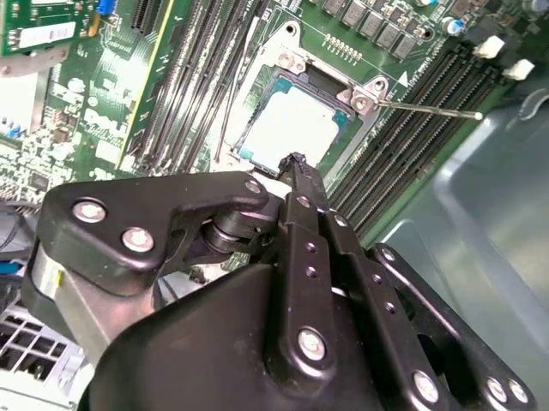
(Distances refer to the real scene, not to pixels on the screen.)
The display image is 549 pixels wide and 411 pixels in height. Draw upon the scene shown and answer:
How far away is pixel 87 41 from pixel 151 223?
0.504 feet

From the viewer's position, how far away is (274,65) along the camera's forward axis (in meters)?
0.182

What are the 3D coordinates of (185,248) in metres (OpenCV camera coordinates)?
(-0.027, 0.014, 0.105)

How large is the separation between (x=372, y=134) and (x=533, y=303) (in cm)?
11.5

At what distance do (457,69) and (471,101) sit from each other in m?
0.021

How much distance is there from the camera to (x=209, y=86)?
0.188 meters

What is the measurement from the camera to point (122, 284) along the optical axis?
0.069 meters

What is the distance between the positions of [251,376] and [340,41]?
16.7cm

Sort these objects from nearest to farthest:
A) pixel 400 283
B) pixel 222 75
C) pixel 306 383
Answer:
pixel 306 383 → pixel 400 283 → pixel 222 75

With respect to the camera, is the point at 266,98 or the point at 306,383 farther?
the point at 266,98

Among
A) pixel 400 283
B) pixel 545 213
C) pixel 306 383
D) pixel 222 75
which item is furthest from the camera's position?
pixel 222 75

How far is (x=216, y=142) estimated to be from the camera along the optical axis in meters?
0.206

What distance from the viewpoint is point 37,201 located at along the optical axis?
0.781 feet

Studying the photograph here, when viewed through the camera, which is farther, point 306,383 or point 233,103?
point 233,103

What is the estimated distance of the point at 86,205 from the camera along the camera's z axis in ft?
0.241

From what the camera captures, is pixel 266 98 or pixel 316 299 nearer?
pixel 316 299

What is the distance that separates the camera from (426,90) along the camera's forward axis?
0.185 metres

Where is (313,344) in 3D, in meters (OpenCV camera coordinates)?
(0.008, 0.027, 0.064)

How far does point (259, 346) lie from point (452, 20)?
7.11 inches

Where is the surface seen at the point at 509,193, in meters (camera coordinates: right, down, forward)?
(0.113, -0.005, 0.162)

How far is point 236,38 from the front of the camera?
0.176 m

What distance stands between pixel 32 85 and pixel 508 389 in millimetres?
245

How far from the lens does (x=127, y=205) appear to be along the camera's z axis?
0.080 m
